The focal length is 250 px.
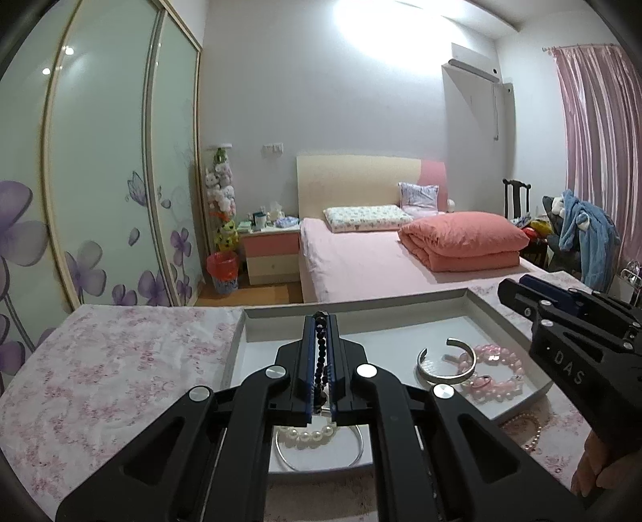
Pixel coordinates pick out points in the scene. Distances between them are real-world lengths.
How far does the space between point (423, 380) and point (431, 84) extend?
2783mm

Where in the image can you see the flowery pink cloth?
[100, 370]

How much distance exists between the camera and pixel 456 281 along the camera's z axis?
1.08 meters

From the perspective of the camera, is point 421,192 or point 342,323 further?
point 421,192

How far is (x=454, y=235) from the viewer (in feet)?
3.62

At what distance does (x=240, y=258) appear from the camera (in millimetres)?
2049

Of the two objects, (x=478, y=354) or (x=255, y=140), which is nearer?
(x=478, y=354)

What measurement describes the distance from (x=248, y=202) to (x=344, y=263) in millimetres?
1232

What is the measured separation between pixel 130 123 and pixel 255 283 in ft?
5.09

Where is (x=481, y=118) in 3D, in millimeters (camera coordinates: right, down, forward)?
(1868, -1649, 2063)

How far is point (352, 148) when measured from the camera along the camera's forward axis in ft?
6.75

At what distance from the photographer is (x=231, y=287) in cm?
189.5

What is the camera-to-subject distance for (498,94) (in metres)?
1.95

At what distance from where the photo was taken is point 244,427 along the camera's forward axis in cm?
5.3

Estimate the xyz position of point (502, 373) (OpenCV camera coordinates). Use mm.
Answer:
(205, 126, 200)

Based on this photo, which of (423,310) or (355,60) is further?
(355,60)

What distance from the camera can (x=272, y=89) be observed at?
1.78 metres

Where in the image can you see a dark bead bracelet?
(320, 353)

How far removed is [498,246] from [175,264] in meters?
1.99

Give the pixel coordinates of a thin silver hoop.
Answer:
[321,462]
